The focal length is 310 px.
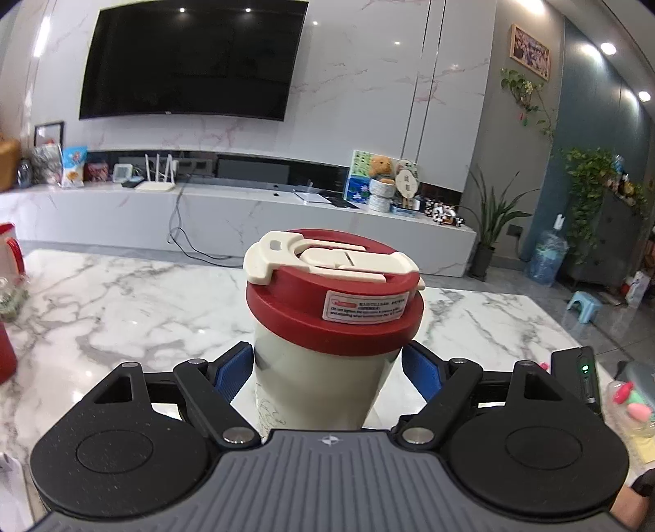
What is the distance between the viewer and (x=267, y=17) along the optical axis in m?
1.126

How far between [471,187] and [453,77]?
753mm

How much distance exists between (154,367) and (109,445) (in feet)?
0.946

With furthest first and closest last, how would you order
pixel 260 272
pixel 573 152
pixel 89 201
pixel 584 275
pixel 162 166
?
pixel 584 275
pixel 573 152
pixel 162 166
pixel 89 201
pixel 260 272

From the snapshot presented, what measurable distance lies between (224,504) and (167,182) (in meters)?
1.715

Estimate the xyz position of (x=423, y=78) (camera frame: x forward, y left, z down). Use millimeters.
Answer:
(1488, -560, -1159)

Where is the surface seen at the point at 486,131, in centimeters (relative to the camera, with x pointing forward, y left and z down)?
(170.4, -106.7, -96.0)

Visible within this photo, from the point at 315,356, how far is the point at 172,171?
168.4 cm

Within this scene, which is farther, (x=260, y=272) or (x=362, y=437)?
(x=260, y=272)

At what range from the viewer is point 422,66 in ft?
4.761

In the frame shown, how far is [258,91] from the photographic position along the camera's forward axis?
132.3 cm

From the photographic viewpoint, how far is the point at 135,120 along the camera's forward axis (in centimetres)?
131.4

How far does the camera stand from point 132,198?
1.269 metres

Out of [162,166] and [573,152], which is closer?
[162,166]

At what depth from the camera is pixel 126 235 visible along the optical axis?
4.395 ft

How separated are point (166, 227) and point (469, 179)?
6.124 ft

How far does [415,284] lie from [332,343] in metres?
0.040

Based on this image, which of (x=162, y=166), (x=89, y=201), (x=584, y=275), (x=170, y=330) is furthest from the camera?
(x=584, y=275)

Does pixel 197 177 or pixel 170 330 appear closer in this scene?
pixel 170 330

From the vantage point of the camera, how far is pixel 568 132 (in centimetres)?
173.1

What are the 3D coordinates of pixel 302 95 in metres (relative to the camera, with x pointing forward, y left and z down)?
(1.451, 0.141, -0.966)

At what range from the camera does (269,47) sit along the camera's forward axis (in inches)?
47.78

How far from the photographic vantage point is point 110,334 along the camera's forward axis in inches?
12.14
